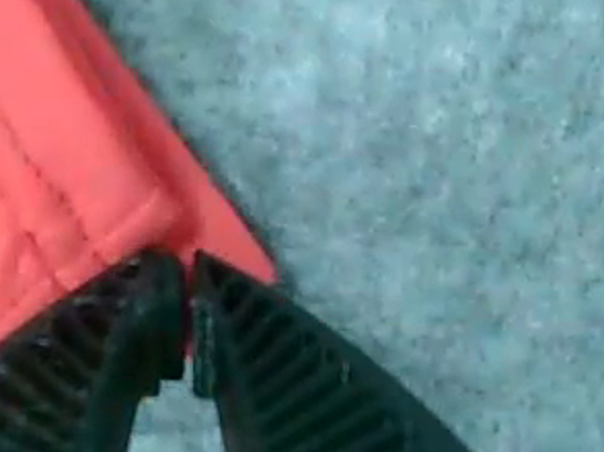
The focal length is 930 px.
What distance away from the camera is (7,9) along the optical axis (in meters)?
0.12

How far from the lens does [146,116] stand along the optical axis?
0.13 meters

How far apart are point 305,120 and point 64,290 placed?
0.04 m

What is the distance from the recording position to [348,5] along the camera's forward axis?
136mm

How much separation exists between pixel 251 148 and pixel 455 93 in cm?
3.1

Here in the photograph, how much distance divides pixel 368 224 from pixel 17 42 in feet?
0.19

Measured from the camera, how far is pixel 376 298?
14.3 cm

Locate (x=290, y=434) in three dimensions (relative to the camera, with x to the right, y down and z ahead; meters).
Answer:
(-0.001, 0.022, 0.100)

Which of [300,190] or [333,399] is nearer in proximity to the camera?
[333,399]

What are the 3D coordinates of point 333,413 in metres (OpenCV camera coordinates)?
(0.003, 0.020, 0.102)

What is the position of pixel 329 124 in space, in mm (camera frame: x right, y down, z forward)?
(4, -15, 139)

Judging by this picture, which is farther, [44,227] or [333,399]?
[44,227]

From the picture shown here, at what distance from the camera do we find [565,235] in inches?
5.70

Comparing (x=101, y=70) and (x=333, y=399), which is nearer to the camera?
(x=333, y=399)

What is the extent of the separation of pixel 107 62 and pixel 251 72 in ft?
0.07

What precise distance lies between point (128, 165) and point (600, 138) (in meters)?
0.07

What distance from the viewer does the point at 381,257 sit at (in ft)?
0.47

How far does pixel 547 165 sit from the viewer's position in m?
0.14

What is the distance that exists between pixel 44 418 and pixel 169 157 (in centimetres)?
4.6

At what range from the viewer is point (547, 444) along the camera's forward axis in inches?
5.85

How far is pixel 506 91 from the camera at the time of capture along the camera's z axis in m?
0.14
